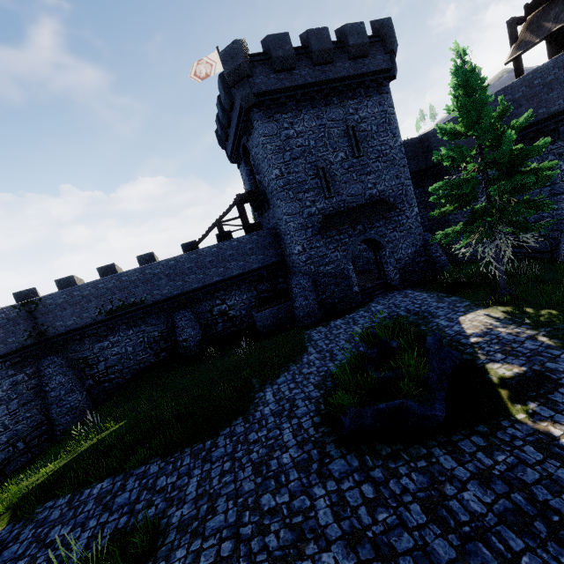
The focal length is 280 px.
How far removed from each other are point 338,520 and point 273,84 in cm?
1990

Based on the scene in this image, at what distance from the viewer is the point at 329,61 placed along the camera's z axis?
17234 mm

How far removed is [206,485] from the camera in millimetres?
7234

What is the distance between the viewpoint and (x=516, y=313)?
37.2 feet

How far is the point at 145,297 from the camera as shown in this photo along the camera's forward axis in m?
19.1

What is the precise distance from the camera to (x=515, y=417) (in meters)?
6.57

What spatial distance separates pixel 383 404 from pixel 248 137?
18948mm

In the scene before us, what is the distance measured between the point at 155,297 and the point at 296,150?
13.5 m

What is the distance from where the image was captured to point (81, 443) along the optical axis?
12609mm

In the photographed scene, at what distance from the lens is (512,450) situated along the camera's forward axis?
19.1ft

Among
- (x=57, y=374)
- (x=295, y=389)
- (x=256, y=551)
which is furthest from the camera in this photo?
(x=57, y=374)

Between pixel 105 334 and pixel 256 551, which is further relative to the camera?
pixel 105 334

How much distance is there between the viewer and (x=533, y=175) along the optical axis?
1086 centimetres

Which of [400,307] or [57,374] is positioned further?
[57,374]

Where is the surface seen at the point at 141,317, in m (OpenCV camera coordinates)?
(-9.67, 2.46, 19.41)

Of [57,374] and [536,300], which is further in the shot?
[57,374]

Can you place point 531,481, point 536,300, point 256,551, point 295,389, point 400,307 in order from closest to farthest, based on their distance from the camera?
1. point 256,551
2. point 531,481
3. point 295,389
4. point 536,300
5. point 400,307

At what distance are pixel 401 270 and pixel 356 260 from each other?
293 inches

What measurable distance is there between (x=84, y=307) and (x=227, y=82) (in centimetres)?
1730

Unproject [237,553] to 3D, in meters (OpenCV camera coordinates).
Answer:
(-0.75, 4.59, 4.77)

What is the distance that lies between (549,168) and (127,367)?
2517cm

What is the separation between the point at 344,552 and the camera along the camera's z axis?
454 centimetres

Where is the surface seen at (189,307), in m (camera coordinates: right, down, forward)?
(-6.71, 1.88, 20.36)
